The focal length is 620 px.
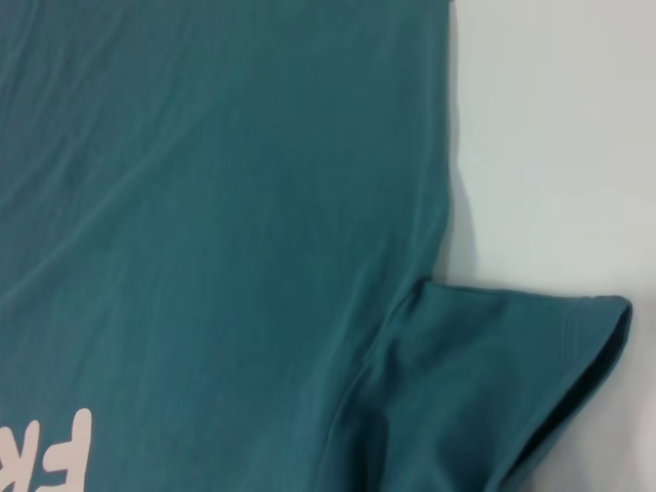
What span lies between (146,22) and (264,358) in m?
0.278

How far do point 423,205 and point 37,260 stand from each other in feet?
0.797

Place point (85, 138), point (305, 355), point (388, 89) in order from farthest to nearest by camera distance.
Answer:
point (85, 138) > point (388, 89) > point (305, 355)

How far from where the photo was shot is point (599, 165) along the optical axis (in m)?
0.232

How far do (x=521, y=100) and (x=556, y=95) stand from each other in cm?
1.4

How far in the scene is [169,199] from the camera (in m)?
0.337

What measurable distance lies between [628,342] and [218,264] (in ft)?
0.592

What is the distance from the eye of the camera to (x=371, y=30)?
31.7 centimetres

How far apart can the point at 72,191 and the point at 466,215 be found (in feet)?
0.832

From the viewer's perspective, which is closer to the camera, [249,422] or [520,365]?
[520,365]

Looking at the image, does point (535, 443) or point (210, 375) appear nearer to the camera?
point (535, 443)

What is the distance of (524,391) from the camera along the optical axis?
0.686 feet

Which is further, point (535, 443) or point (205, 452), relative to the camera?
point (205, 452)

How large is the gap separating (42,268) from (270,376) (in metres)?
0.184

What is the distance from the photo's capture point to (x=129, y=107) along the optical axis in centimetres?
39.3

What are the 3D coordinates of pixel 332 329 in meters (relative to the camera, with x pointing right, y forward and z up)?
(0.000, 0.251, -0.033)

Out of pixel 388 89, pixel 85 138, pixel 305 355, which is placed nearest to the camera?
pixel 305 355

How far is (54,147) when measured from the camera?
0.416m

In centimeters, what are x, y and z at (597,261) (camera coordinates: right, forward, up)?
(9.2, 21.8, -0.5)

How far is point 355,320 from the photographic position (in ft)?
0.811

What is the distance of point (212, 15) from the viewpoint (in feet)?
1.283

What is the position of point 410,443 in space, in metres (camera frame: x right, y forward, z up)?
(0.027, 0.220, -0.069)

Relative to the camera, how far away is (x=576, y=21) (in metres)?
0.263
